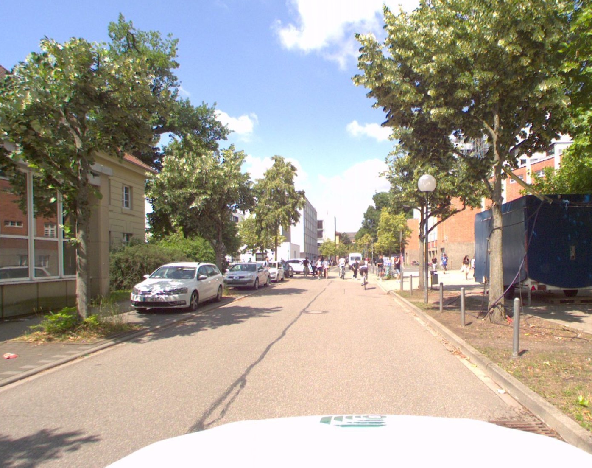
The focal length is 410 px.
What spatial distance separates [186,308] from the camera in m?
13.5

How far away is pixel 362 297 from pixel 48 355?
1183 centimetres

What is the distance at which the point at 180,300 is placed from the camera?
12.4m

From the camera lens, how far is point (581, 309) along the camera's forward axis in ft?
30.2

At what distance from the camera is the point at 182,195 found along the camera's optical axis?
1714 centimetres

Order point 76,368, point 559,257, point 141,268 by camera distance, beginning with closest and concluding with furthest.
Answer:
point 76,368
point 559,257
point 141,268

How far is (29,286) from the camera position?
12.4 m

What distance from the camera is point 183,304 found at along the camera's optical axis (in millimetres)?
12438

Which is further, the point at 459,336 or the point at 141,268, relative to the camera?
the point at 141,268

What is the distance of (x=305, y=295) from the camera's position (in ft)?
61.1

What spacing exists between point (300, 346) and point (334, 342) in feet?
2.24

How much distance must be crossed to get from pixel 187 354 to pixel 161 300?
5.26m

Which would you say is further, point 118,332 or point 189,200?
point 189,200

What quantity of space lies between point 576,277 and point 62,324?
12471 mm

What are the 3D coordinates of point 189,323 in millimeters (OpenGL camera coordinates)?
(-2625, -2271, -10730)

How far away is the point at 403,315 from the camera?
35.9 ft

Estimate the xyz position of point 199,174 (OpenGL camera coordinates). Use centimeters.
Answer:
(-370, 231, -1722)

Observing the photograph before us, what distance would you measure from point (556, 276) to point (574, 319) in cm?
284

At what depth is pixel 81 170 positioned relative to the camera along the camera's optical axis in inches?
368

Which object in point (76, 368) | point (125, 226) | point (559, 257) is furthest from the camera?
point (125, 226)

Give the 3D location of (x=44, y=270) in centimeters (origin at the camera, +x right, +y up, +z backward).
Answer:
(-840, -127, -1517)

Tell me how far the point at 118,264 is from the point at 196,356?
14883 millimetres
